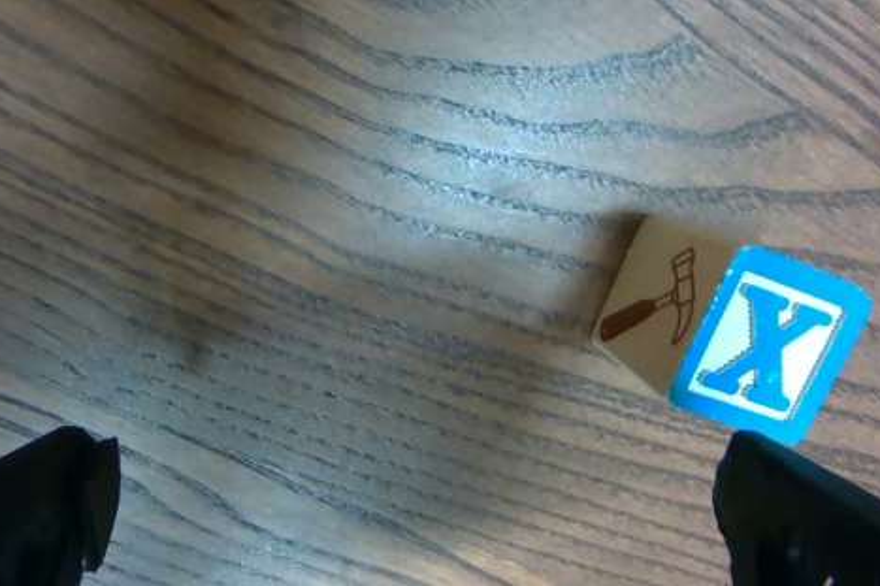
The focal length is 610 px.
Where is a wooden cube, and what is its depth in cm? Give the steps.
Location: (728, 321)
Edge pixels: (694, 411), (761, 249)
Size in pixels = √((761 − 694)² + (411 − 249)²) = 175 px
Physical size ≈ 3.0 cm
Distance from the camera = focal length × physical size ÷ size in pixels = 610 × 3.0 ÷ 175 = 10.5 cm
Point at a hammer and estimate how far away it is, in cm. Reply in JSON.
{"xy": [628, 319], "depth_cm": 12.4}
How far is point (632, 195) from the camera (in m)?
0.13
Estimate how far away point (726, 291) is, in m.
0.10
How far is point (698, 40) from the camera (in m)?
0.12
